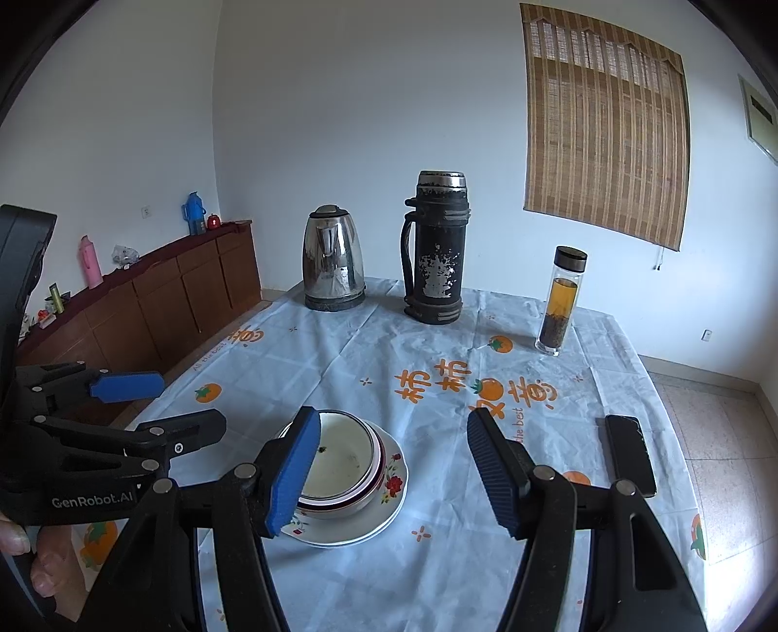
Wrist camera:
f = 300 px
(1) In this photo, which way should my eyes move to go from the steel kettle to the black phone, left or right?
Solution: Right
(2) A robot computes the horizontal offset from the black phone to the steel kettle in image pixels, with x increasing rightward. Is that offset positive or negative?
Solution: Negative
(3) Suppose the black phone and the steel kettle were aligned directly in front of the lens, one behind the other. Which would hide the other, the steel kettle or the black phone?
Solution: The black phone
